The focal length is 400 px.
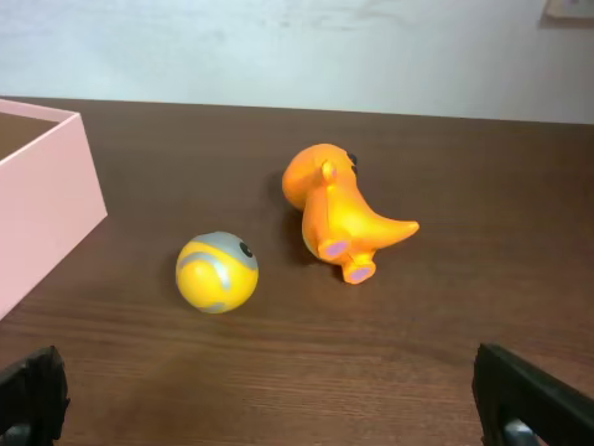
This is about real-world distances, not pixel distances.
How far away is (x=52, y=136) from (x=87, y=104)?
33.7 centimetres

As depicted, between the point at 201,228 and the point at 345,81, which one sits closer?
the point at 201,228

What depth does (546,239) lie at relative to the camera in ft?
1.305

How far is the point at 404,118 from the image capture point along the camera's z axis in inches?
23.56

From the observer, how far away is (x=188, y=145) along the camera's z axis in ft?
1.609

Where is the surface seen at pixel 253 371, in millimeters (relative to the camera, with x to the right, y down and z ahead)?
(-29, 96, 260)

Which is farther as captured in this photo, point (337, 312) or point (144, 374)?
point (337, 312)

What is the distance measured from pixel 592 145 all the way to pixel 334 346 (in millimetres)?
502

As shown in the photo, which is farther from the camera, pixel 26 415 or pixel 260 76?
pixel 260 76

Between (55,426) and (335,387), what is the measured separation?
19.6cm

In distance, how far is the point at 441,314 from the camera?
1.029ft

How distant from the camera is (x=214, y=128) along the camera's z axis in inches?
20.98

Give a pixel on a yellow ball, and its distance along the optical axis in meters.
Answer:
(217,271), 0.273 meters

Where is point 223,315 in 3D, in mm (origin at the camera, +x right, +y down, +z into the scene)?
(-55, 68, 292)

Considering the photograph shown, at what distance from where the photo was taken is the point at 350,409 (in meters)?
0.247

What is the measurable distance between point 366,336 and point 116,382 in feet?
0.559

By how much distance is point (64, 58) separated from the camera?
54.7 centimetres

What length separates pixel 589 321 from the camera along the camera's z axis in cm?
32.1
